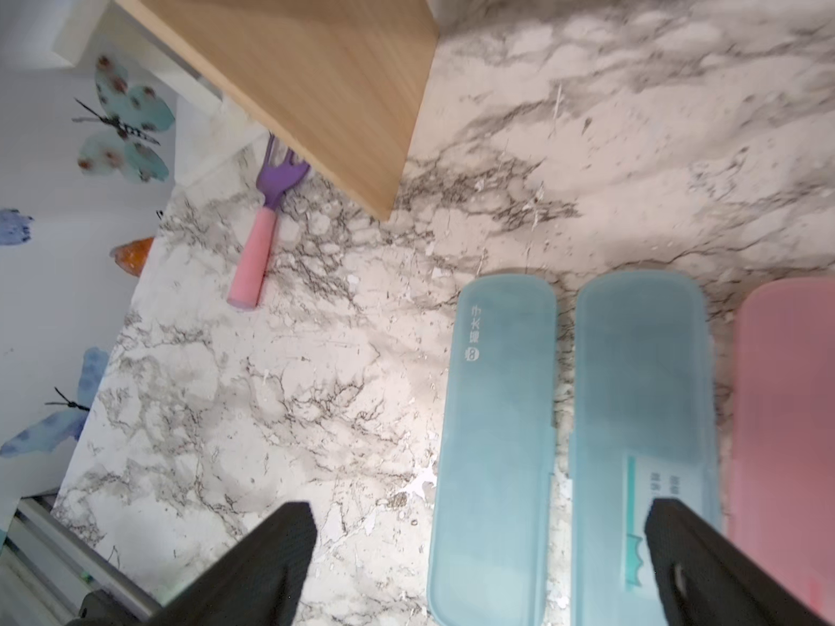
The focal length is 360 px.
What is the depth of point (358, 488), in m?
0.286
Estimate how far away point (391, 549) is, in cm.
26.6
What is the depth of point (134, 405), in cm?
41.5
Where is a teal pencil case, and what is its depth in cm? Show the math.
Location: (486, 566)
Edge pixels: (440, 455), (553, 462)
Span in the image = sqrt((553 - 440)^2 + (462 - 455)^2) = 113 px
Real span ≈ 7.6 cm
Distance from the camera = focal length * real span / span in the image = 360 * 7.6 / 113 = 24.2 cm
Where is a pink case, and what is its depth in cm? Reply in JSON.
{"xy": [833, 521], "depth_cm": 17.0}
